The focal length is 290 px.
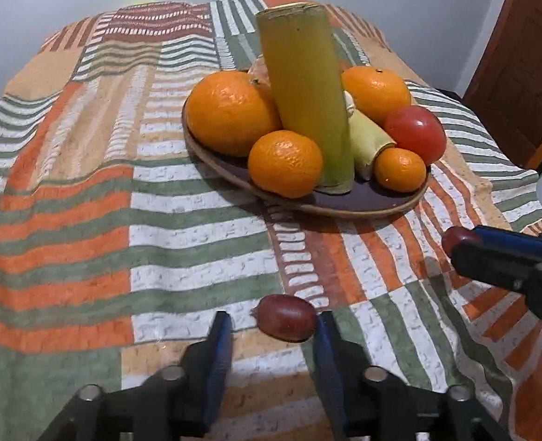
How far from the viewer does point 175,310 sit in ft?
0.398

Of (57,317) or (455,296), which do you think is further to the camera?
(455,296)

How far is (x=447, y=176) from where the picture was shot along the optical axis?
0.215 metres

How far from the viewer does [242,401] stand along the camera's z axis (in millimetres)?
100

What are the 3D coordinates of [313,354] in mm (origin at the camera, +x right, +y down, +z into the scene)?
(18, 58, 115)

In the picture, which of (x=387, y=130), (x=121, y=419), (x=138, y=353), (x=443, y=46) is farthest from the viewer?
(x=443, y=46)

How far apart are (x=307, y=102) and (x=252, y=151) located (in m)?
0.038

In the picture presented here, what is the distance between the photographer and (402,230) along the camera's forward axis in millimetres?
163

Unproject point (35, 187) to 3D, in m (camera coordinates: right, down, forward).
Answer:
(-0.166, -0.028, 0.151)

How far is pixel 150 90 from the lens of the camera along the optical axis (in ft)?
0.799

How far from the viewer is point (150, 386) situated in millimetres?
66

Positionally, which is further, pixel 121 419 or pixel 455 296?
pixel 455 296

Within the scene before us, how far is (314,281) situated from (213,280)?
5.0 centimetres

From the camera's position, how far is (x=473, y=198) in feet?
0.660

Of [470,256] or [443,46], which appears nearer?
[470,256]

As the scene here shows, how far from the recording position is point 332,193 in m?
0.172

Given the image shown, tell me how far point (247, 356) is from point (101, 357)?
0.068m

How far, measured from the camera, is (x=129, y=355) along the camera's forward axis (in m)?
0.105

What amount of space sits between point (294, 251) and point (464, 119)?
0.319 m

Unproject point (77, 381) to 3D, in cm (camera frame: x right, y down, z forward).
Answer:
(-8.9, 7.0, 9.3)

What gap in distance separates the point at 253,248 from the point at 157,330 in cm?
6.3

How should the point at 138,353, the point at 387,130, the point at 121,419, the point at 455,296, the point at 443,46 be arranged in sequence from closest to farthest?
the point at 121,419 < the point at 138,353 < the point at 455,296 < the point at 387,130 < the point at 443,46

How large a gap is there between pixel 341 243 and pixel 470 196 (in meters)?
0.142
